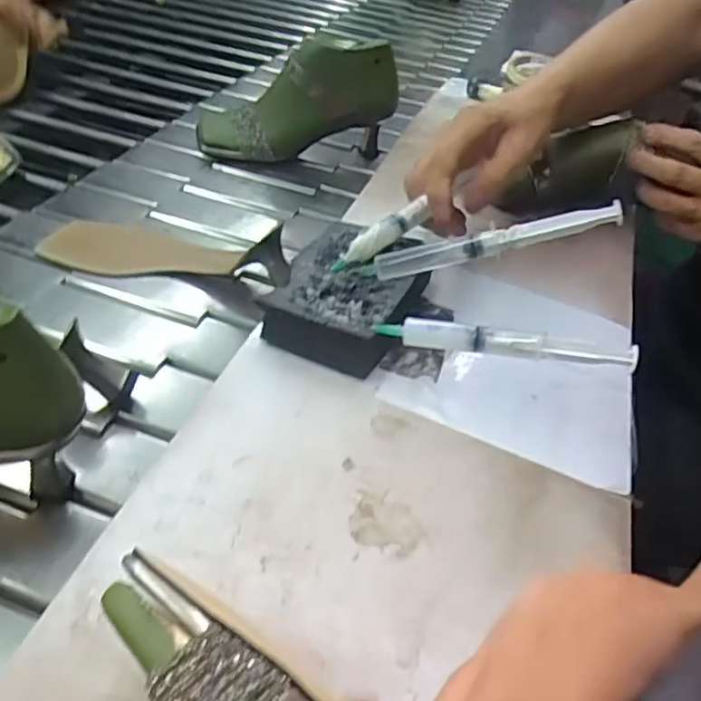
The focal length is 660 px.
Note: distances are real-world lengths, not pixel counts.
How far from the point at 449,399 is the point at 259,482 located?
13.4 centimetres

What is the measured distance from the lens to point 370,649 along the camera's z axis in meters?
0.286

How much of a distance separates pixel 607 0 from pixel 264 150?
1.520 m

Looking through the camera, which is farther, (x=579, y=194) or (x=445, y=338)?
(x=579, y=194)

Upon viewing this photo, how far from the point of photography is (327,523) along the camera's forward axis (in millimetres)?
334

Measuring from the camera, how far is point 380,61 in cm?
71.5

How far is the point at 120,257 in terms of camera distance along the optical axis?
57.6 centimetres

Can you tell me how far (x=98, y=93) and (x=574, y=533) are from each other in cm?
82.6

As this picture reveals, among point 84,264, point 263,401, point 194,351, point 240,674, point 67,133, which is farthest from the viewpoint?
point 67,133

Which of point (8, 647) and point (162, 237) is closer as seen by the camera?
point (8, 647)

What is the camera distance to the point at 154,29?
1157 millimetres

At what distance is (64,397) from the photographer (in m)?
0.338

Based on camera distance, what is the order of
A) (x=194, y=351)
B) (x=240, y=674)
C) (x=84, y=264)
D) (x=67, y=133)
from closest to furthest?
(x=240, y=674) → (x=194, y=351) → (x=84, y=264) → (x=67, y=133)

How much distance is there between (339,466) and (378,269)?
14.7 cm

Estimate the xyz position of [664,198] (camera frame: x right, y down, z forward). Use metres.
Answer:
(0.274, -0.132, 0.573)

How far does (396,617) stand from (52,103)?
801mm

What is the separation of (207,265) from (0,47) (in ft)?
1.474

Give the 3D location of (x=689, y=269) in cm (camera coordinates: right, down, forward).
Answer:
(35.7, -8.5, 69.2)

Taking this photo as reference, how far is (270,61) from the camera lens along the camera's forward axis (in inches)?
42.26

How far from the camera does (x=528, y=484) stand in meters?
0.369

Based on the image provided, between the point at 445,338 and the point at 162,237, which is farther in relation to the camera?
the point at 162,237

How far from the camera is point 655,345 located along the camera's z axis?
0.736 meters

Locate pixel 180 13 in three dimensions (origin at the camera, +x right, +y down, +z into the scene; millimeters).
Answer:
(-323, -642, 1250)
